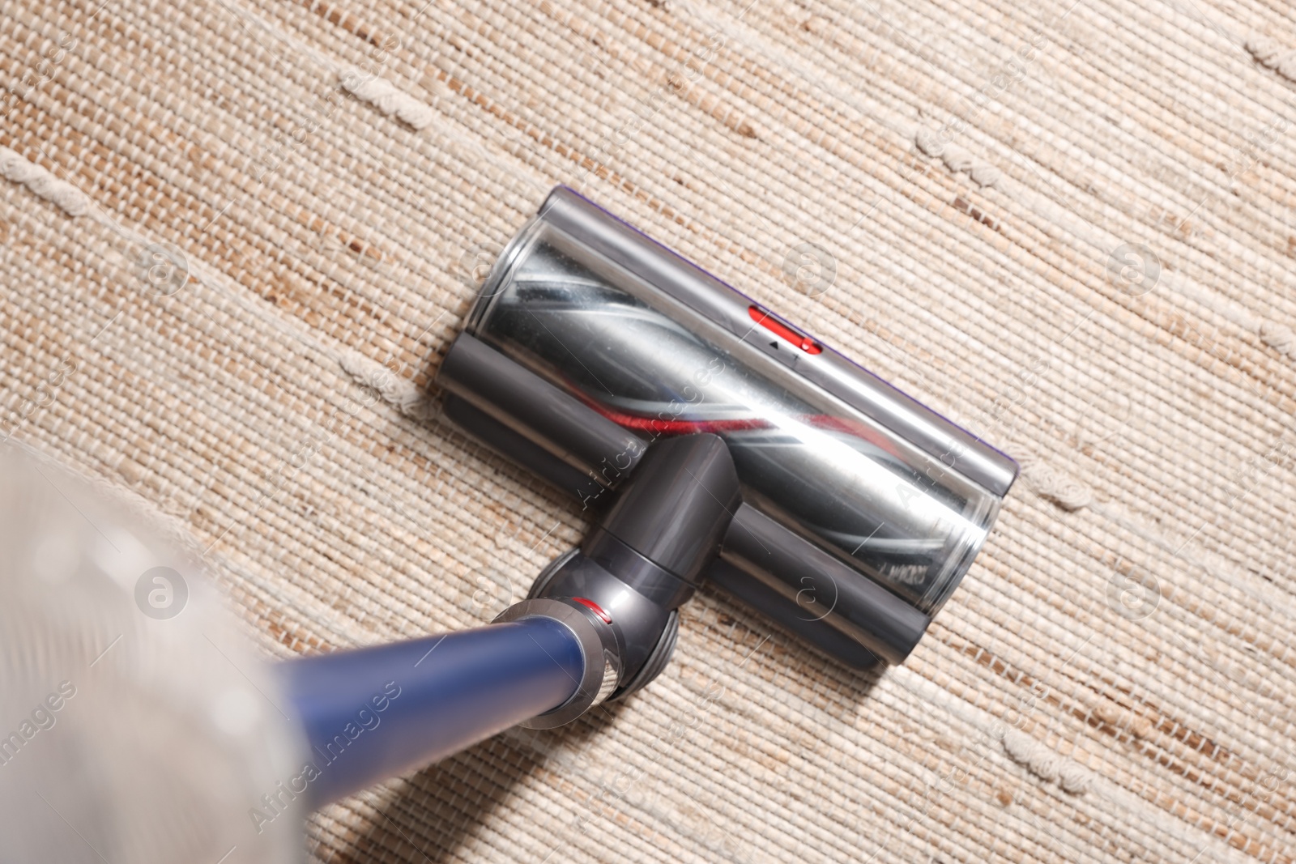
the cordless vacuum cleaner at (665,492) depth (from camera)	0.56 m
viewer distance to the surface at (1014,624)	0.62 m
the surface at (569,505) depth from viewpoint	0.62 m
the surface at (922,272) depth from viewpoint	0.63 m
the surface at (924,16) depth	0.63 m
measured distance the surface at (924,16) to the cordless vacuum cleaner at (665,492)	0.29 m
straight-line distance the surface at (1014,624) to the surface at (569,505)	0.23 m
